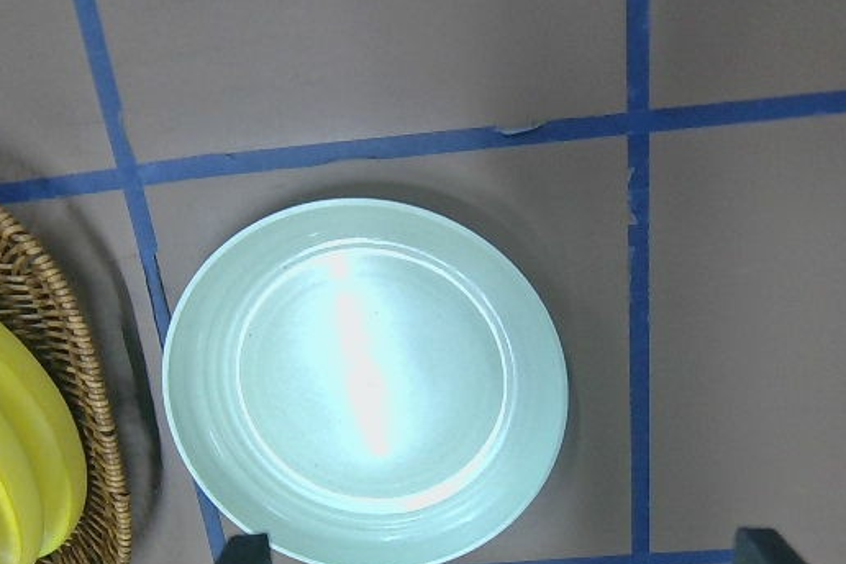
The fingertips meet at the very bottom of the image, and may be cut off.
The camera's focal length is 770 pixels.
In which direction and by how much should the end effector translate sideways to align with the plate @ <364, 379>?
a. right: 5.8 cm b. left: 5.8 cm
b
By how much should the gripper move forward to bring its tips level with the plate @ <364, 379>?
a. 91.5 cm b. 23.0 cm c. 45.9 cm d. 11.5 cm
b
